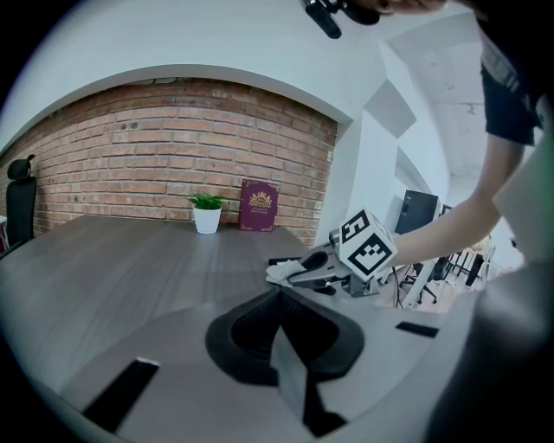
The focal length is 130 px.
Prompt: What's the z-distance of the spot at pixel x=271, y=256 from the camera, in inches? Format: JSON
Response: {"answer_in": 15.5}

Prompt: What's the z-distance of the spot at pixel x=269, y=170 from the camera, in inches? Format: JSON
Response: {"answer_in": 24.5}

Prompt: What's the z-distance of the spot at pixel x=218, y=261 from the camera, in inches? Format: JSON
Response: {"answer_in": 12.5}

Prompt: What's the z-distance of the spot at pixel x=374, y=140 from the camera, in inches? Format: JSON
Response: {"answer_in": 21.4}

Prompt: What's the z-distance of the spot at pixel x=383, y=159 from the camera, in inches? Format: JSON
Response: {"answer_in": 23.5}

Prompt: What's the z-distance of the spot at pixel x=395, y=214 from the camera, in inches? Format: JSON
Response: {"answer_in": 42.7}

